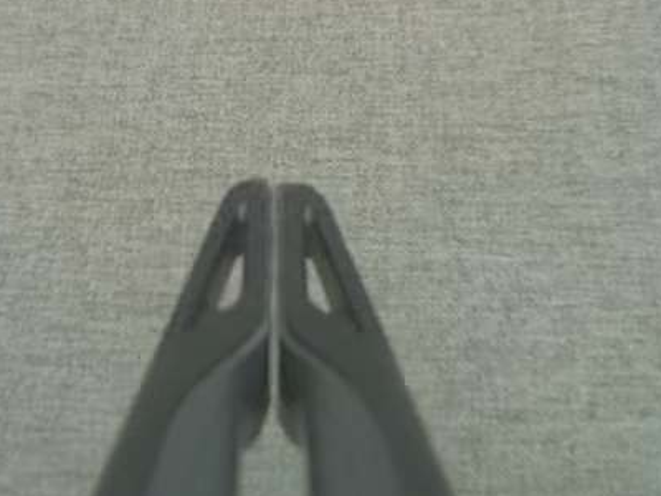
Question: Distance, the spot at pixel (27, 47) to the spot at pixel (175, 166)? Use inches.
Answer: 1.8

Question: Is the spot at pixel (218, 467) more in the foreground than the spot at pixel (30, 199)?
Answer: yes

Question: Is the spot at pixel (101, 136) less than 3 inches from the camera?
Answer: no

Question: Along the viewing direction, how far away is the spot at pixel (27, 47)? Use inches.
Answer: 6.3

Question: How far does the spot at pixel (57, 104) lie from the point of view of this shot? Use inches.
Answer: 6.1

Question: How far off is the spot at pixel (175, 166) from whoever took this picture? Use inches.
Answer: 5.9

Question: please estimate depth for the spot at pixel (55, 468)
Use inches.
Answer: 5.3

